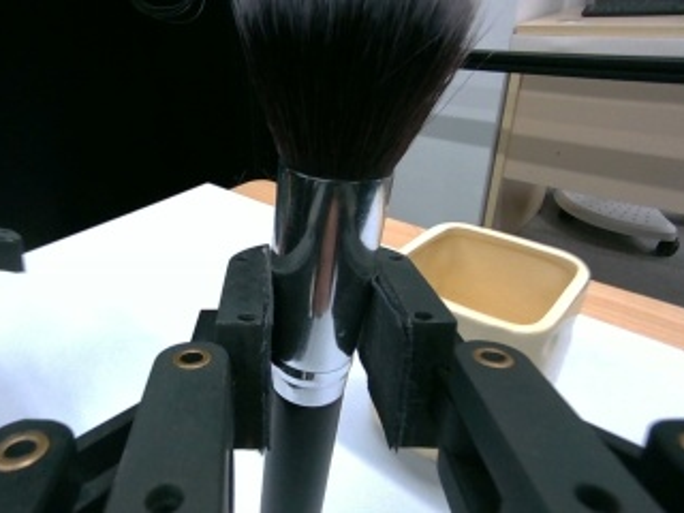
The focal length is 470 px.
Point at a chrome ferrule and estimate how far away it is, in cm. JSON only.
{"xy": [330, 210], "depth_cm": 7.9}
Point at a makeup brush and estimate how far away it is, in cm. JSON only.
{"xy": [351, 133], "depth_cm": 7.0}
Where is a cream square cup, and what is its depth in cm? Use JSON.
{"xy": [509, 283], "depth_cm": 25.9}
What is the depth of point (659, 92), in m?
1.068
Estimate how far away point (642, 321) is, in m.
0.381
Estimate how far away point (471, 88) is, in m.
1.333
